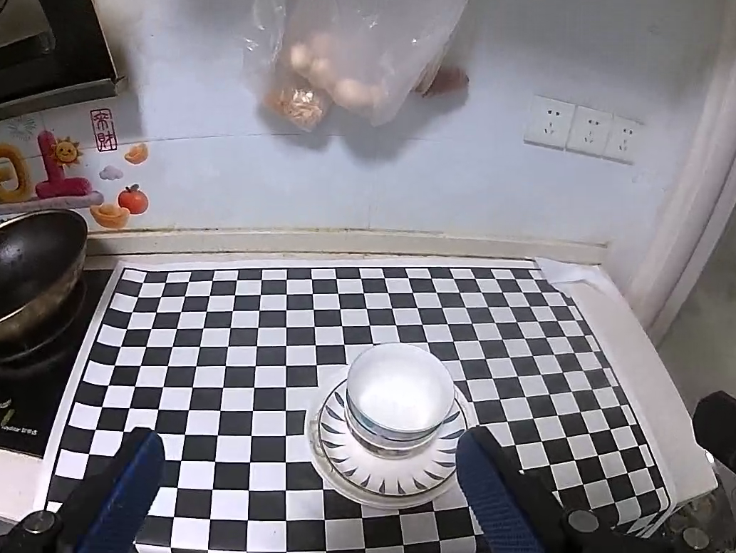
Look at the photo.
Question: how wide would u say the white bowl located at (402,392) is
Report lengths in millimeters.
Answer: Probably around 115 mm.

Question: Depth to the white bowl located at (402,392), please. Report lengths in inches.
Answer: Roughly 17.5 in.

